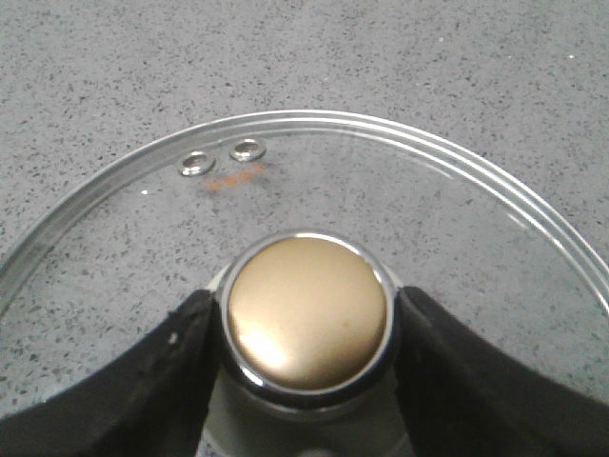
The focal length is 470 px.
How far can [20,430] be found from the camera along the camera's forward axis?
0.203 feet

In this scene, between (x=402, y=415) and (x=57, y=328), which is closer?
(x=402, y=415)

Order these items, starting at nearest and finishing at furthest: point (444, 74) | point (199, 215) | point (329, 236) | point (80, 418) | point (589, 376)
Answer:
point (80, 418), point (329, 236), point (589, 376), point (199, 215), point (444, 74)

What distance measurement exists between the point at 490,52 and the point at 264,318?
0.236 metres

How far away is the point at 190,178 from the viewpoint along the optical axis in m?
0.217

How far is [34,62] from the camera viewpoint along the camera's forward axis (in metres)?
0.265

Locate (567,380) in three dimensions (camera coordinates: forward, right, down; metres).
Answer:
(0.168, 0.093, 0.061)

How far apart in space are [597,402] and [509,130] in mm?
195

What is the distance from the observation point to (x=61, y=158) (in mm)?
224

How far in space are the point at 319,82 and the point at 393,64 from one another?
0.150ft

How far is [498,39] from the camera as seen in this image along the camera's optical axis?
0.929ft

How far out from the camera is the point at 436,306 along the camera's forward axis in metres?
0.101

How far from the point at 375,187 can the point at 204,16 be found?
161mm

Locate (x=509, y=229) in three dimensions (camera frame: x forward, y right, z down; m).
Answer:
(0.205, 0.089, 0.009)

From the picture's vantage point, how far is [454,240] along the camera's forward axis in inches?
7.93

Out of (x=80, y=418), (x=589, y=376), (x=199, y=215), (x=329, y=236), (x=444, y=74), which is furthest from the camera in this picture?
(x=444, y=74)

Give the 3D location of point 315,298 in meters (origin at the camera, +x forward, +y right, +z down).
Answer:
(0.110, 0.002, 0.021)

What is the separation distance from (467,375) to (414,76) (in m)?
0.213

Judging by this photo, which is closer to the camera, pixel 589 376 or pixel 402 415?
pixel 402 415

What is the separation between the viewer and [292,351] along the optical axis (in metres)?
0.102

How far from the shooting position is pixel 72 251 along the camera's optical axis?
0.637ft

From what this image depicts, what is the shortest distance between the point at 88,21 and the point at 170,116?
0.334ft
